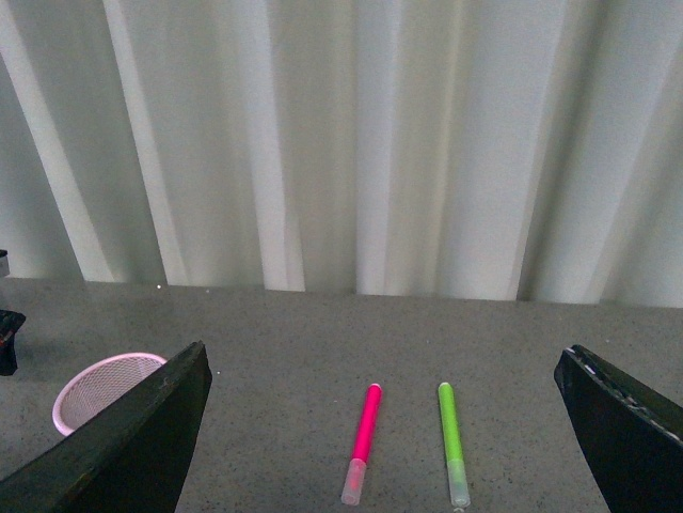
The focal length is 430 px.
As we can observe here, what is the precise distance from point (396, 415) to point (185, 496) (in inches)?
8.40

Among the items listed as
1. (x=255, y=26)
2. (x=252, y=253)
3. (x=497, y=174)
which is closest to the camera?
(x=255, y=26)

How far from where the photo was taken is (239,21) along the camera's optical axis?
0.47 meters

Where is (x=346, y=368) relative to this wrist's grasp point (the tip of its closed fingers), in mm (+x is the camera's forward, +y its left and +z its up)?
(405, 3, -104)

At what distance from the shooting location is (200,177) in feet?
1.93

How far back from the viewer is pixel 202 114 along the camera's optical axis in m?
0.55

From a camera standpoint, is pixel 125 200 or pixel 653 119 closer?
pixel 653 119

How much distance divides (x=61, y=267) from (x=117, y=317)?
20.2cm

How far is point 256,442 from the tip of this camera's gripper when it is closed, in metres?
0.36

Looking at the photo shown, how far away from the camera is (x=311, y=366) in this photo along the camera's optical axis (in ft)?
1.67

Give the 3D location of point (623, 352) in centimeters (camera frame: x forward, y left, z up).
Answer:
(52.4, -35.1, -11.2)

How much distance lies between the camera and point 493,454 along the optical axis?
40.1 cm

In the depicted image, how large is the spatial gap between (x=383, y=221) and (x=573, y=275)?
28.4 cm

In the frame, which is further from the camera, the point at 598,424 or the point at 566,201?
the point at 566,201

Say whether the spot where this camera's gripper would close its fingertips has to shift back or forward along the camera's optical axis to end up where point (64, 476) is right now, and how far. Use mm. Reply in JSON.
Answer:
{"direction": "back", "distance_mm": 40}

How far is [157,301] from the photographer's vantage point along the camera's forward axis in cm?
62.8

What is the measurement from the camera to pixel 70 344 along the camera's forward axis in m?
0.55

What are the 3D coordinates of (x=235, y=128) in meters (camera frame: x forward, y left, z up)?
(0.566, 0.142, 0.178)

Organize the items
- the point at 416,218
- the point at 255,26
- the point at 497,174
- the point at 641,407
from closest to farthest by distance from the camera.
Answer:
the point at 641,407, the point at 255,26, the point at 497,174, the point at 416,218

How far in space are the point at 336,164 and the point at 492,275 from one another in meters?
0.27

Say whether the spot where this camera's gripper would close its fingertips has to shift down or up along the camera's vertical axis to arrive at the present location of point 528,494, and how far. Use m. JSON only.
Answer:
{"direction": "down", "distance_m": 0.180}

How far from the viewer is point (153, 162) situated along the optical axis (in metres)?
0.55

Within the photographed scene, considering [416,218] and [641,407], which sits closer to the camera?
[641,407]

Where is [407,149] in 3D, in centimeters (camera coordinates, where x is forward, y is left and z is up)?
(53.4, -8.2, 14.2)

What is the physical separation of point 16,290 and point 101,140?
28.7 centimetres

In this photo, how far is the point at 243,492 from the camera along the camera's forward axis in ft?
1.22

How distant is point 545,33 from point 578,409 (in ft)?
1.57
